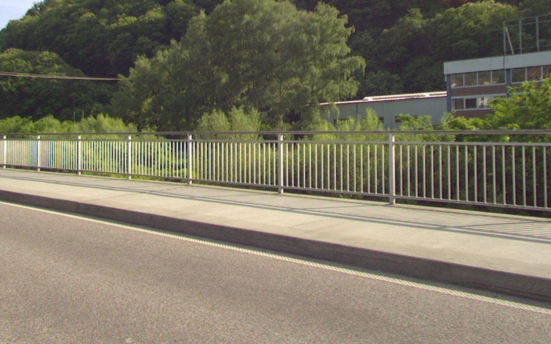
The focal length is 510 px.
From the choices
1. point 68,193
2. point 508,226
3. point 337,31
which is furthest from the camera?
point 337,31

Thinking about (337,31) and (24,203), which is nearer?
(24,203)

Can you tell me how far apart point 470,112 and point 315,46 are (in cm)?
2901

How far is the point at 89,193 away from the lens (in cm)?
1075

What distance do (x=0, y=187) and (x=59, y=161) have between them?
125 inches

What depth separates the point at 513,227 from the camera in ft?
100

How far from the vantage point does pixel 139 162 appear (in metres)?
12.9

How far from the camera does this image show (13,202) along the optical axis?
1061cm

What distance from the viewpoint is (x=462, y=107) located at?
189 feet

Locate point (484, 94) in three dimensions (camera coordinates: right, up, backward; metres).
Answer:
(21.69, 7.96, -54.54)

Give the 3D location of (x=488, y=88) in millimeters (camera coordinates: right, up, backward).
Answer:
(22007, 8468, -54263)

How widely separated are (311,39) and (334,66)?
5934 mm

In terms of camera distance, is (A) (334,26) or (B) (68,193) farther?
(A) (334,26)

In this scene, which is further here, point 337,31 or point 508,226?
point 337,31

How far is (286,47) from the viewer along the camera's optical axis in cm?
7681

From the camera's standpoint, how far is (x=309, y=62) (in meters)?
78.3

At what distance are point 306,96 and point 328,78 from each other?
14.1 feet

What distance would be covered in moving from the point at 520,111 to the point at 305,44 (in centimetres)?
5140

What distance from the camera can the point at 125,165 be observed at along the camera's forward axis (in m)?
13.0

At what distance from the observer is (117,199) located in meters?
9.64

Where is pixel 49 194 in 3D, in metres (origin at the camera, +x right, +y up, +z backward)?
(-4.70, -0.45, -10.51)

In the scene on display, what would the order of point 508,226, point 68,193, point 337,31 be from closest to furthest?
point 68,193 → point 508,226 → point 337,31

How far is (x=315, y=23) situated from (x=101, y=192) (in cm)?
7155
